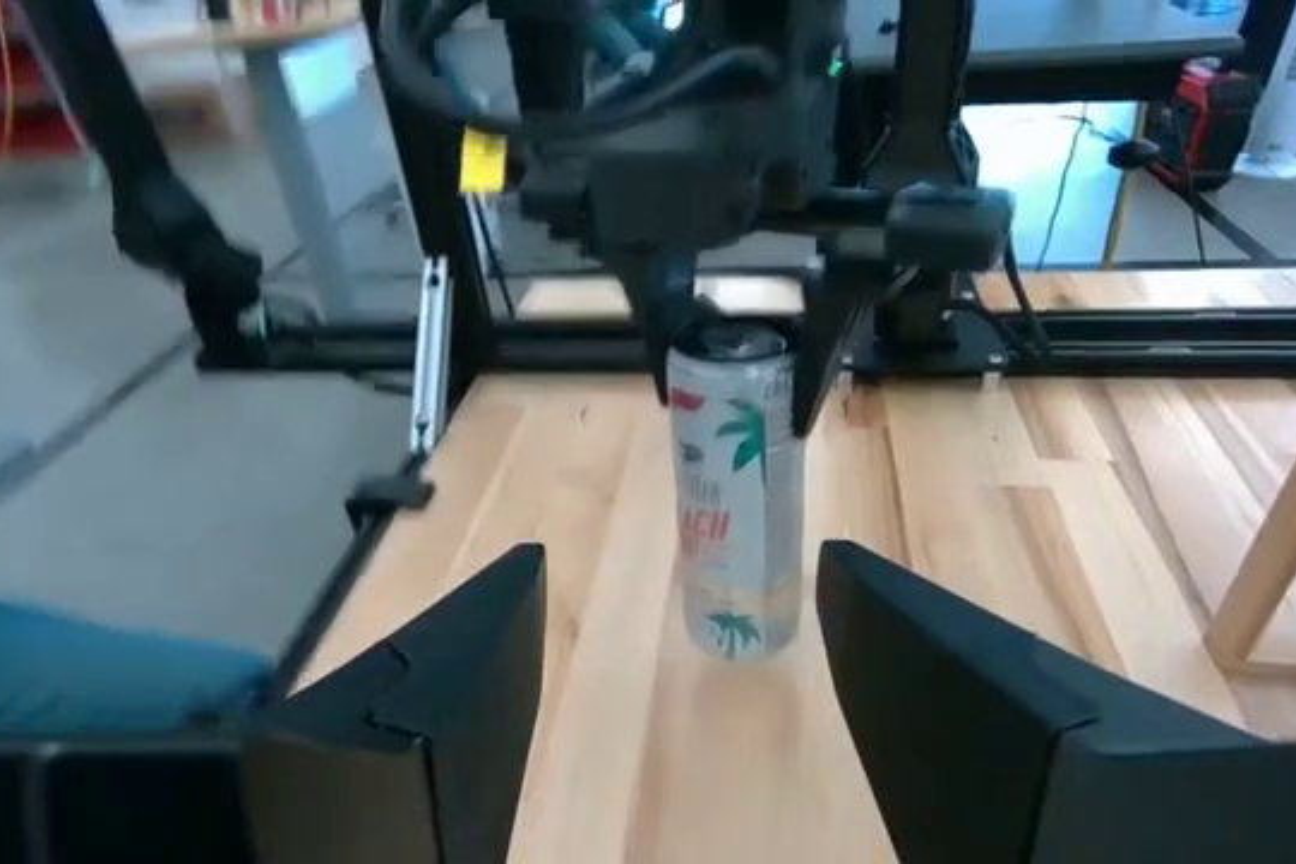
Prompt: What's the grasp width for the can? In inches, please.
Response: roughly 2.1 inches

